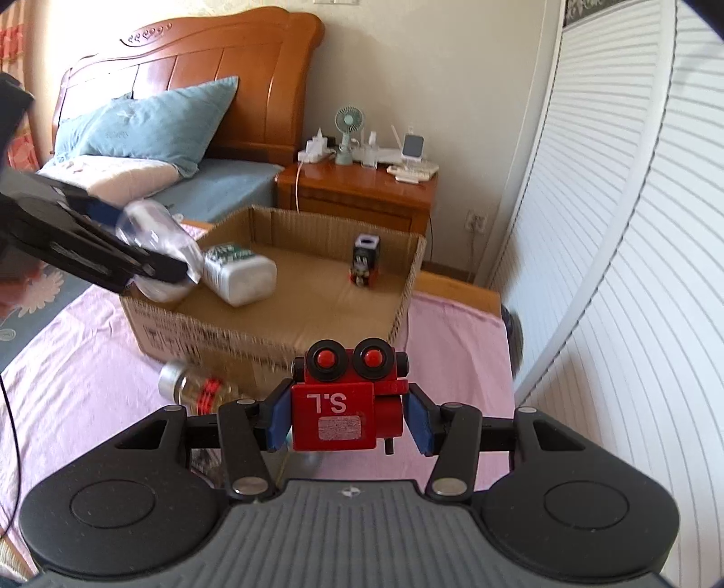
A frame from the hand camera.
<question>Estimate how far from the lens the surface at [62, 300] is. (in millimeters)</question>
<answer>~462 millimeters</answer>
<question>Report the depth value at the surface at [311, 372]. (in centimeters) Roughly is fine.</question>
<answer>~13 centimeters</answer>
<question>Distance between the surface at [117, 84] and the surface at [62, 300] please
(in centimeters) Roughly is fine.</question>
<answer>~136 centimeters</answer>
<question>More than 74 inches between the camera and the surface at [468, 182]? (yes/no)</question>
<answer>no</answer>
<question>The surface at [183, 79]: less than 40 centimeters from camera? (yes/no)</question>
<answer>no</answer>
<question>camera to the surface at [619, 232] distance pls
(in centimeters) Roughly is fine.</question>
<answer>~39 centimeters</answer>
